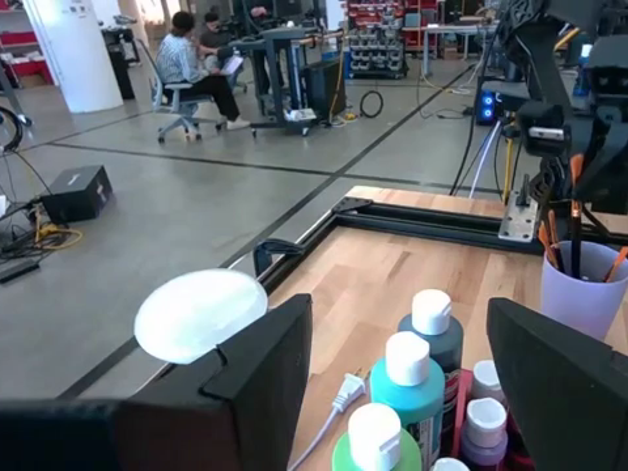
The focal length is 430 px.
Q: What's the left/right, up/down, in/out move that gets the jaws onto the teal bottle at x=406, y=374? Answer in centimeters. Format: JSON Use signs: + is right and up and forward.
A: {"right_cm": 1.6, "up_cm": -11.1, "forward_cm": 11.9}
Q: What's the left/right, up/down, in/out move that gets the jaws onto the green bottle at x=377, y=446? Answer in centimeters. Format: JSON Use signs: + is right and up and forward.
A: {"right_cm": -0.3, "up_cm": -11.2, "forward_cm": 6.4}
